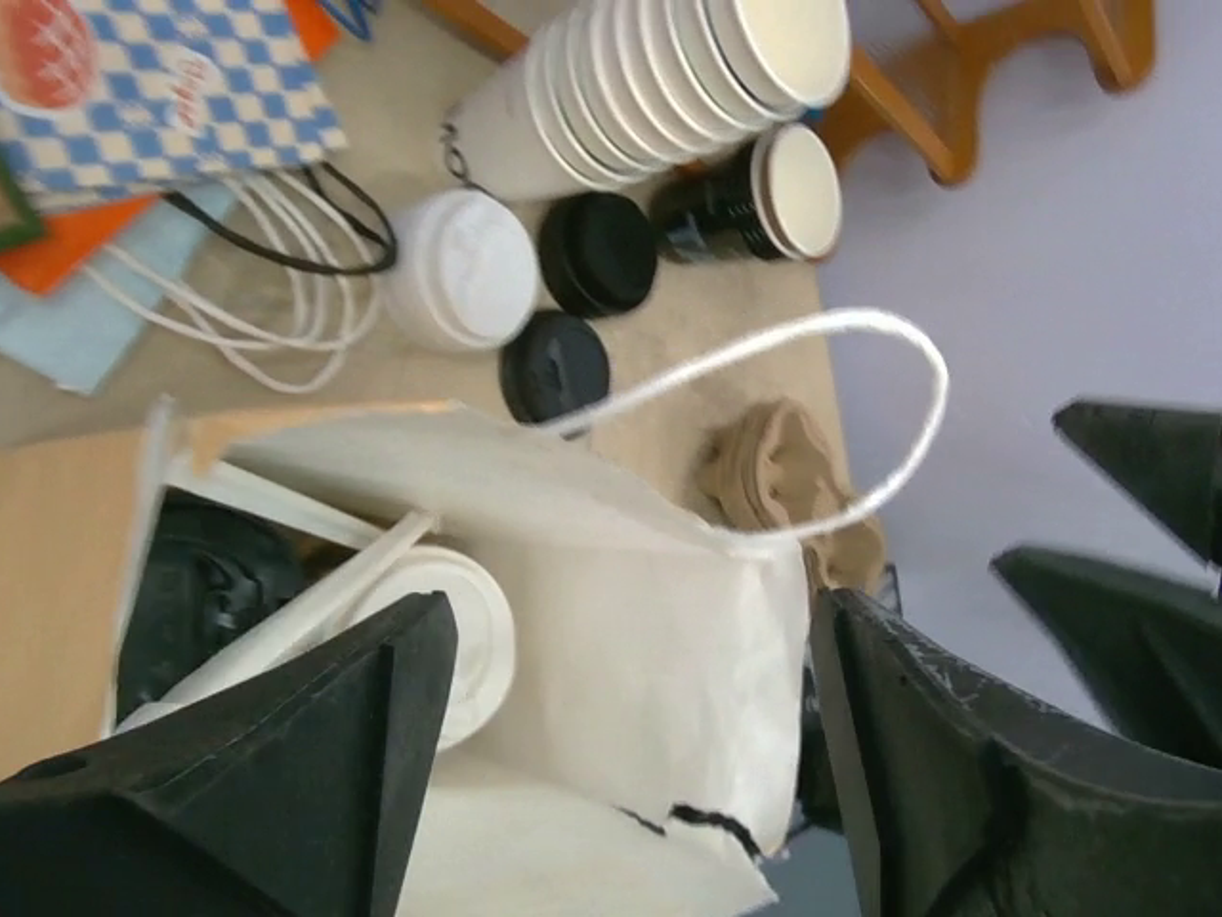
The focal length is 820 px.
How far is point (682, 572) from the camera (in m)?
0.34
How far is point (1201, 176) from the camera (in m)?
0.64
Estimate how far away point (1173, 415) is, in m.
0.25
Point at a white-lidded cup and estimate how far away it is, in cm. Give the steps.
Pixel: (461, 295)
Opposite edges: (463, 190), (463, 352)
Size in pixels = 352 - 190 = 162 px
Real size ≈ 8.9 cm
Depth = focal length × real size / size in pixels = 820 × 8.9 / 162 = 45.0 cm
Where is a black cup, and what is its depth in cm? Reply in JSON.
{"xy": [709, 205], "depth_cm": 58.0}
